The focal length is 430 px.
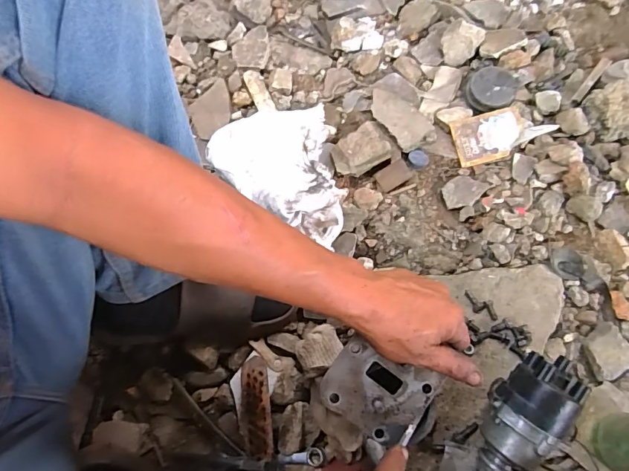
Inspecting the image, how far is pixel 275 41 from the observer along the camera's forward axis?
2.407 ft

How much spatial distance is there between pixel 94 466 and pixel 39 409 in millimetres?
161

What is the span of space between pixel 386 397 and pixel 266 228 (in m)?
0.197

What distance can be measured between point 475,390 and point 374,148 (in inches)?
13.65

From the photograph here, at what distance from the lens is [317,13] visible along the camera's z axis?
74.5cm

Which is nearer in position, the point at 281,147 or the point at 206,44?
the point at 281,147

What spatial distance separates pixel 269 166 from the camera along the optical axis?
0.532 meters

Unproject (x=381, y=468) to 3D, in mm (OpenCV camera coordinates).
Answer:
(50, 174, 320)

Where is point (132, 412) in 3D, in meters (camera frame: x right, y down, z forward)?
(-0.230, 0.224, 0.543)

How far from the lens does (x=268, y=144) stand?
54.3cm

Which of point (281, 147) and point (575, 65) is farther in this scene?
point (575, 65)

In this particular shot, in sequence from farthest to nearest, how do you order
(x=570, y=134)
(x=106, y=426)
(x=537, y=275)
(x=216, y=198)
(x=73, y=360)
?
(x=570, y=134), (x=537, y=275), (x=106, y=426), (x=73, y=360), (x=216, y=198)

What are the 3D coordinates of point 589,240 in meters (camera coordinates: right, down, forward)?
(0.376, 0.007, 0.585)

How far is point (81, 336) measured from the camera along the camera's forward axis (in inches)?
16.03

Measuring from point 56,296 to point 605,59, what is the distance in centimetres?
81.2

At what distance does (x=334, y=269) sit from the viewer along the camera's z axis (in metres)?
0.338

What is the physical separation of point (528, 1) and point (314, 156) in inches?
19.78

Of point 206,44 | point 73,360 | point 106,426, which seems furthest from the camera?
point 206,44

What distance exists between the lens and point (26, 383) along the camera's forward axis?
0.352 metres

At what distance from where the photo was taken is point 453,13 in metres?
0.725

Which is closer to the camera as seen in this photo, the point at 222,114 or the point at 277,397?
the point at 277,397

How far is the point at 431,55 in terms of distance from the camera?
27.39 inches

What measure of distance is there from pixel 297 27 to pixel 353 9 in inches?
4.01
